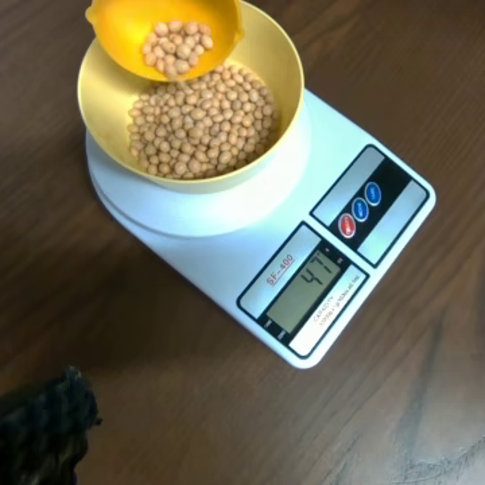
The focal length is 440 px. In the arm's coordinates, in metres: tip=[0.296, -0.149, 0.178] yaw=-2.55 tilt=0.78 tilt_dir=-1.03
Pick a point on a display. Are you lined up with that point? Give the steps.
Display: pixel (305, 286)
Going straight down, the gripper lands at: (284, 394)
Offset right in the image ≈ 0.011 m
Offset up in the image ≈ 0.063 m
Image right, in the arm's axes = (cos(yaw), sin(yaw)) = (cos(-2.55), sin(-2.55)) = (-0.830, -0.558)
Image up, in the arm's axes = (-sin(yaw), cos(yaw)) = (0.558, -0.830)
Move = offset right × image right + offset up × image up = 0.011 × (-0.830, -0.558) + 0.063 × (0.558, -0.830) = (0.026, -0.058) m
New position = tip + move = (0.296, -0.149) + (0.026, -0.058) = (0.322, -0.207) m
Length of the move = √(0.026² + (-0.058)²) = 0.064 m
Lined up (within 0.02 m)? 0.064 ≥ 0.02, so no
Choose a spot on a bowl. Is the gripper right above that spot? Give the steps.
Bowl: pixel (286, 81)
Going straight down, the gripper lands at: (284, 394)
Offset right in the image ≈ -0.004 m
Offset up in the image ≈ 0.174 m
Image right, in the arm's axes = (cos(yaw), sin(yaw)) = (cos(-2.55), sin(-2.55)) = (-0.830, -0.558)
Image up, in the arm's axes = (-sin(yaw), cos(yaw)) = (0.558, -0.830)
Move = offset right × image right + offset up × image up = -0.004 × (-0.830, -0.558) + 0.174 × (0.558, -0.830) = (0.100, -0.142) m
New position = tip + move = (0.296, -0.149) + (0.100, -0.142) = (0.396, -0.291) m
Length of the move = √(0.100² + (-0.142)²) = 0.174 m
Lined up (within 0.02 m)? 0.174 ≥ 0.02, so no
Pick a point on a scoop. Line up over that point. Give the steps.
Scoop: pixel (165, 33)
Going straight down, the gripper lands at: (284, 394)
Offset right in the image ≈ -0.075 m
Offset up in the image ≈ 0.200 m
Image right, in the arm's axes = (cos(yaw), sin(yaw)) = (cos(-2.55), sin(-2.55)) = (-0.830, -0.558)
Image up, in the arm's axes = (-sin(yaw), cos(yaw)) = (0.558, -0.830)
Move = offset right × image right + offset up × image up = -0.075 × (-0.830, -0.558) + 0.200 × (0.558, -0.830) = (0.174, -0.124) m
New position = tip + move = (0.296, -0.149) + (0.174, -0.124) = (0.470, -0.273) m
Length of the move = √(0.174² + (-0.124)²) = 0.214 m
Lined up before moving (within 0.02 m)? 0.214 ≥ 0.02, so no
